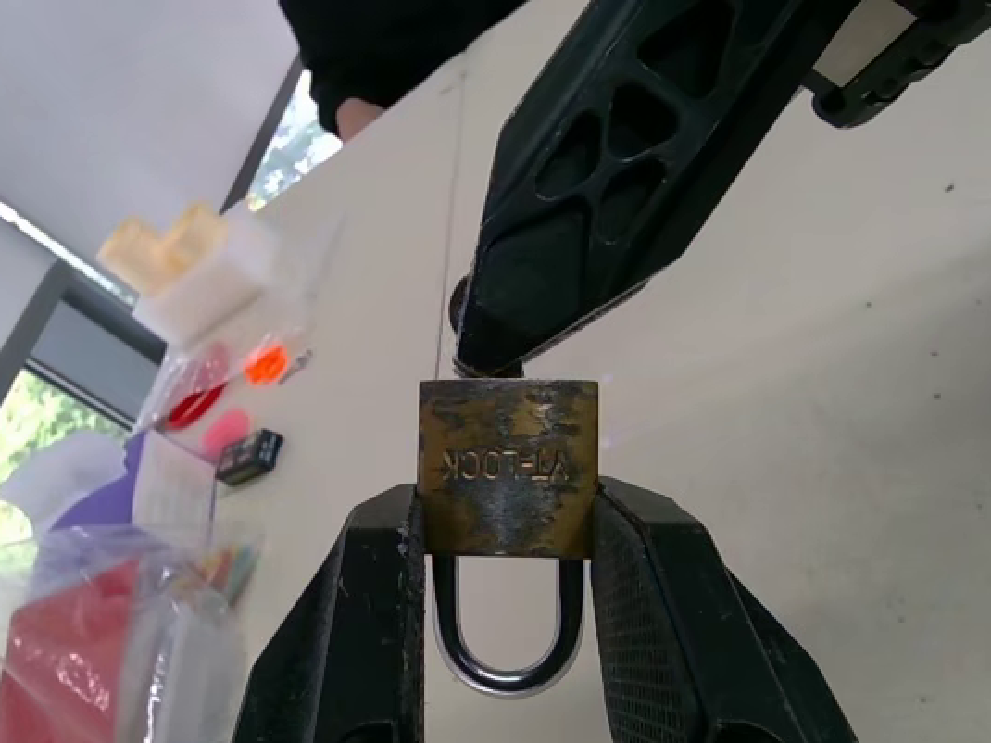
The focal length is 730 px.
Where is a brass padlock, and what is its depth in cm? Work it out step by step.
Location: (510, 467)
Edges: (417, 469), (597, 469)
Size in pixels = 597 - 417 = 180 px
Physical size ≈ 2.5 cm
Distance = focal length × physical size / size in pixels = 730 × 2.5 / 180 = 10.1 cm
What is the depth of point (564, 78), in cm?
8.6
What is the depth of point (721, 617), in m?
0.066
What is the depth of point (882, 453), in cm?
21.5
